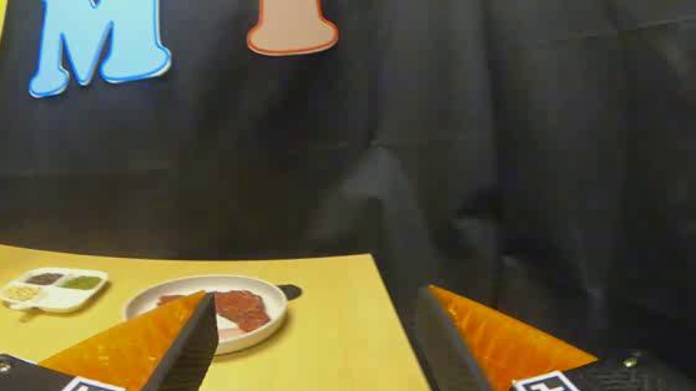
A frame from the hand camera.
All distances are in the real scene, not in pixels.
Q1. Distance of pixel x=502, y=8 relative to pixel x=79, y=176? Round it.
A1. 79 cm

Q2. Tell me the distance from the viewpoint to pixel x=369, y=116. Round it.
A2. It's about 61 cm away.

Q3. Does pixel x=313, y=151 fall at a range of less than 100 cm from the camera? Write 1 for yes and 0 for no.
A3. 1

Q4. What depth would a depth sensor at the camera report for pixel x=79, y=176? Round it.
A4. The depth is 61 cm.

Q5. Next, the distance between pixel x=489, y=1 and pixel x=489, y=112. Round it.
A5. Just about 21 cm.

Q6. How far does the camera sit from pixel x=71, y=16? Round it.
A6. Close to 55 cm.

